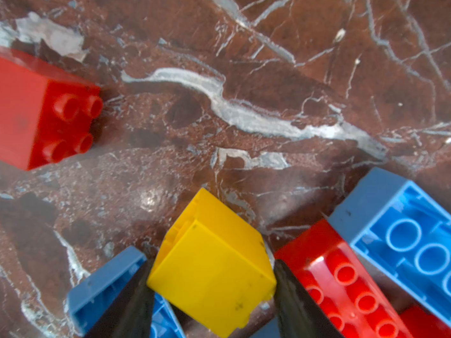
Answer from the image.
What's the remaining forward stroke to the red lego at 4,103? 0.9 centimeters.
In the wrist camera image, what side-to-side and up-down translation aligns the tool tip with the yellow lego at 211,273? 0.0 centimeters left, then 1.4 centimeters up.
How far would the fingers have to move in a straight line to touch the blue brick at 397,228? 7.9 centimeters.
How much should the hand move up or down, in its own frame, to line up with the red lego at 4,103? 6.9 centimeters up.
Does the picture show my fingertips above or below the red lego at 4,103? Below.
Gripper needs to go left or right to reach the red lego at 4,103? Left.
